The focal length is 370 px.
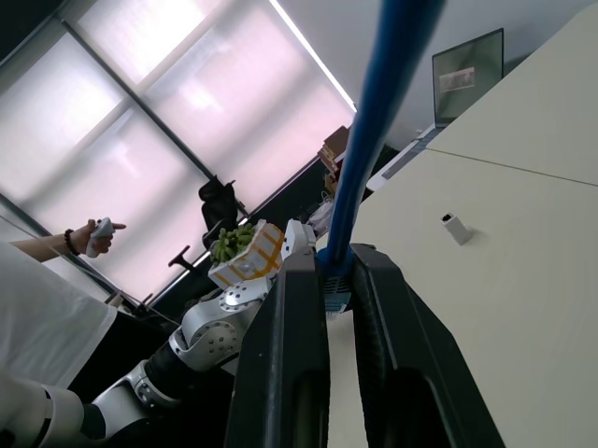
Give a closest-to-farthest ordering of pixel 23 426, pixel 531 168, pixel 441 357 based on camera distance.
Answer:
pixel 441 357, pixel 23 426, pixel 531 168

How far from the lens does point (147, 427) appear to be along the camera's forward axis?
14.27 inches

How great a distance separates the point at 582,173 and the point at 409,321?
16.58 inches

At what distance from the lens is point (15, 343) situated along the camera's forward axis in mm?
813

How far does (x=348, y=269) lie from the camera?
0.090 meters

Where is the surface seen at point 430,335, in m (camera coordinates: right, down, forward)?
(0.024, 0.020, 0.065)

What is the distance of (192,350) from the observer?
14.45 inches

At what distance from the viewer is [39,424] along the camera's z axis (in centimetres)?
29.9

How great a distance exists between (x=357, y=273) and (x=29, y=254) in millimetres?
1140

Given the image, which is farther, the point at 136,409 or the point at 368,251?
the point at 136,409

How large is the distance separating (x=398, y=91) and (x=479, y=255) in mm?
378

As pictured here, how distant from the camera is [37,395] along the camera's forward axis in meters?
0.312

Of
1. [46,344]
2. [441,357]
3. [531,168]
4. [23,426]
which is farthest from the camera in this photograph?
[46,344]

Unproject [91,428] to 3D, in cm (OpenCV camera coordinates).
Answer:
(-18.3, 18.7, 33.4)

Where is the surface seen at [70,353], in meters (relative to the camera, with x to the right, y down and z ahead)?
(-0.524, 0.306, 0.867)

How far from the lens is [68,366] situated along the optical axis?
2.800 feet

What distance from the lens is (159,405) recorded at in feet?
1.238

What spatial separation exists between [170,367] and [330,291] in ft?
1.105

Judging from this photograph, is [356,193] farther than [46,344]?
No

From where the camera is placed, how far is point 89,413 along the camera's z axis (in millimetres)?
343

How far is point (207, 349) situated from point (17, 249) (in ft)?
2.669

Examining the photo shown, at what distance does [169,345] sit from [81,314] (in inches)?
26.09
